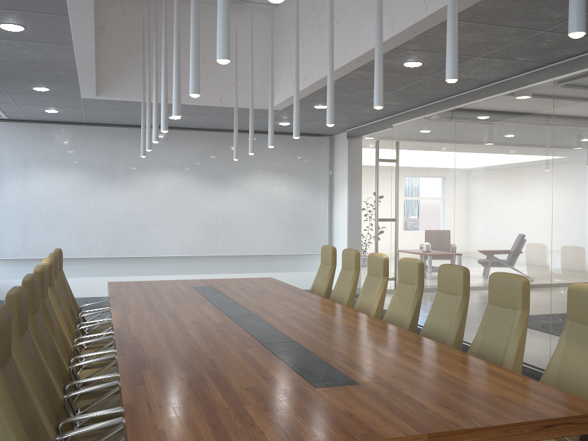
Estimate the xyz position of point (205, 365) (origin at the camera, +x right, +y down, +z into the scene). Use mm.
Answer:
(-562, 915, 3970)

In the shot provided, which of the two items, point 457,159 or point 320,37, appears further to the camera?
point 457,159

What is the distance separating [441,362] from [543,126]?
13.1ft

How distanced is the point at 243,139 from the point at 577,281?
7.76 metres

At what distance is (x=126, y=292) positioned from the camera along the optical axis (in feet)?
24.5

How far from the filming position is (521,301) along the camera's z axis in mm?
4604

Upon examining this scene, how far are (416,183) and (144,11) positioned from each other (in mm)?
4831

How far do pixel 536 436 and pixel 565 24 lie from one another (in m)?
3.83

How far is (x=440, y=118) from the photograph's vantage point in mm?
9094

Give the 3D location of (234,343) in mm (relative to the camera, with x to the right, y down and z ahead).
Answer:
(-442, 906, 4626)

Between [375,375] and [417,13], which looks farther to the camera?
[417,13]

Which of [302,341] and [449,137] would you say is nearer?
[302,341]

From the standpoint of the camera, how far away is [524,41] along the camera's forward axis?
5.90 metres

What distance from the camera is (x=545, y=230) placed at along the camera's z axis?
22.8ft

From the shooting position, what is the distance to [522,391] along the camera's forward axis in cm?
338

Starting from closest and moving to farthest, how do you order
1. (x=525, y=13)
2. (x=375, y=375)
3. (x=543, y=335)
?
(x=375, y=375), (x=525, y=13), (x=543, y=335)

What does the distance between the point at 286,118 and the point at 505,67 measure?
472cm

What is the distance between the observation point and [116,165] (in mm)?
11998

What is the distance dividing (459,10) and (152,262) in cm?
886

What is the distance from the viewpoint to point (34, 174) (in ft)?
38.0

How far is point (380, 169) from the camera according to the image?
1105 centimetres

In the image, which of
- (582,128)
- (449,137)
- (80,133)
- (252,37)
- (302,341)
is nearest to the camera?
(302,341)

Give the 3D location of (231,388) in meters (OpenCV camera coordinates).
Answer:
(-0.34, 0.92, 3.45)
